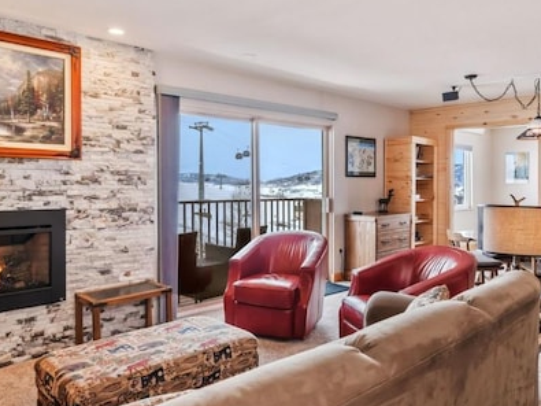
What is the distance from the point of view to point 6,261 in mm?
3380

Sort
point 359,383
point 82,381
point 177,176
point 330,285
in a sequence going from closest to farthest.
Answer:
point 359,383
point 82,381
point 177,176
point 330,285

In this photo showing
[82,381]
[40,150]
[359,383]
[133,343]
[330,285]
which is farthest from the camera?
[330,285]

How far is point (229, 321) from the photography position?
3.87 metres

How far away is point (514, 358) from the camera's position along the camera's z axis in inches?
64.4

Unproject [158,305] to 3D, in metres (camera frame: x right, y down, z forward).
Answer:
(-0.97, 0.88, 4.08)

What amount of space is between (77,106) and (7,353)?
1.83m

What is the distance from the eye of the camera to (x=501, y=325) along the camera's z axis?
5.02 ft

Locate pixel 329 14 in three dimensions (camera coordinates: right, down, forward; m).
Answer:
(0.40, -1.27, 3.01)

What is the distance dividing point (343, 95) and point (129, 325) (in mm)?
3722

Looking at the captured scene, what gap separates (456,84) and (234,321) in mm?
3567

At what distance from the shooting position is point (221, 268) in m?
4.92

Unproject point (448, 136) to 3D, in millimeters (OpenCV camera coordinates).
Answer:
(2588, -966, 6480)

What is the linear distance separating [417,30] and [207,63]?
1.97 metres

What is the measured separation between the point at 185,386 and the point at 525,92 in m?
5.19

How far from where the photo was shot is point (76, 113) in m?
3.55

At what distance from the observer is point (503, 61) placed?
4037 mm

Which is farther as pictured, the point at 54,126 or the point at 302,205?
the point at 302,205

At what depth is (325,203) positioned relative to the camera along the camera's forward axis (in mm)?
5772

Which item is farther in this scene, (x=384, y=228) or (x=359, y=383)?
(x=384, y=228)

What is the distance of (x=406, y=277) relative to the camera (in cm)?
349

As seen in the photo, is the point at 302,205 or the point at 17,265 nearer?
the point at 17,265

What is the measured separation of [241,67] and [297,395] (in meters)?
3.96
